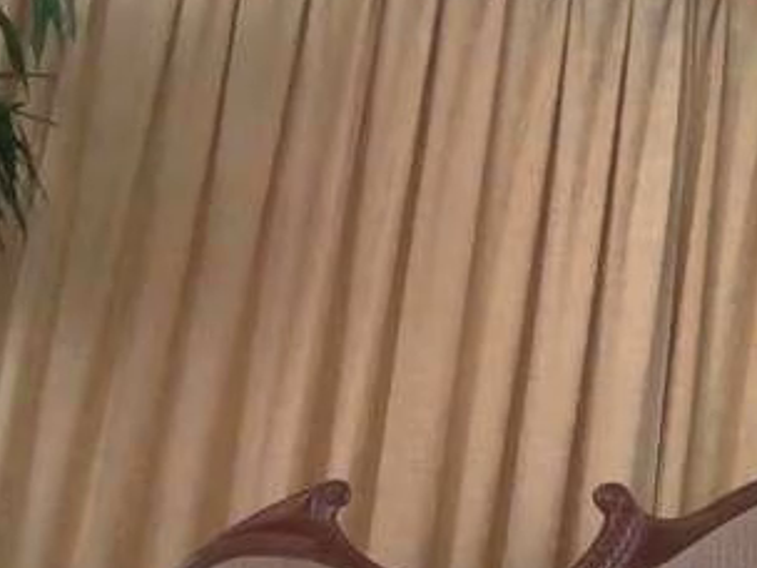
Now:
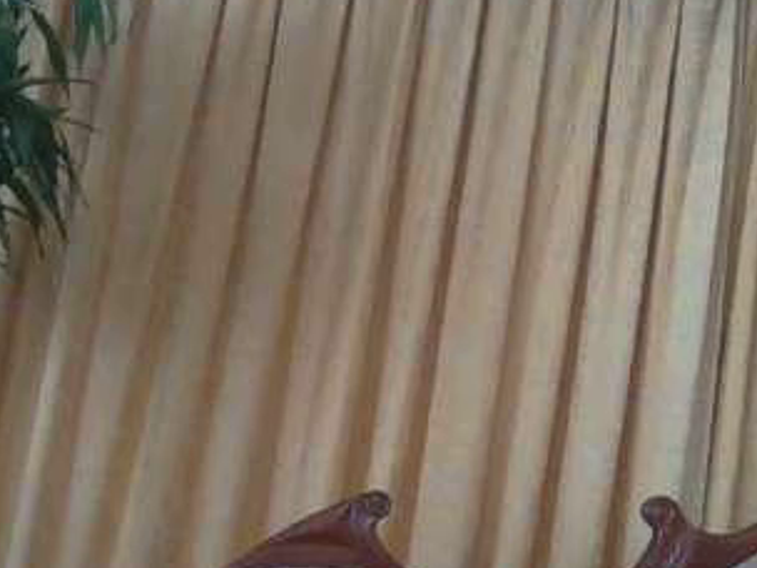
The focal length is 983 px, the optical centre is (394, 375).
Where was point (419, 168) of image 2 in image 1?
[377, 162]
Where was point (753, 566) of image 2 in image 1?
[700, 550]
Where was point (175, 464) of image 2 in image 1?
[136, 456]
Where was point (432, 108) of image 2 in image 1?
[389, 103]
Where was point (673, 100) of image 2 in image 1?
[624, 97]
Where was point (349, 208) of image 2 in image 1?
[308, 201]
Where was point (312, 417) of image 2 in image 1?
[272, 408]
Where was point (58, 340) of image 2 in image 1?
[18, 333]
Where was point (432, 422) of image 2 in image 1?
[390, 412]
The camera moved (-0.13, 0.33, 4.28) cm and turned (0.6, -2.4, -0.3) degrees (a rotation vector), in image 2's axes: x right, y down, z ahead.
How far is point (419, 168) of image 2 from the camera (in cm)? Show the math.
Same point in image 1: (377, 162)
Lens distortion: small
With the camera's turn undone = (377, 162) rotated by (-0.6, 2.4, 0.3) degrees = (419, 173)
Parallax in y = 173 - 168 = 5 px, too small to triangulate
Depth ≈ 249.6 cm
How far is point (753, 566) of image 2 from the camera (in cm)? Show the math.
Same point in image 1: (700, 550)
Lens distortion: small
With the camera's turn undone = (700, 550) rotated by (-0.6, 2.4, 0.3) degrees = (745, 565)
Parallax in x = 745 - 753 = -8 px, too small to triangulate
Depth ≈ 187.3 cm
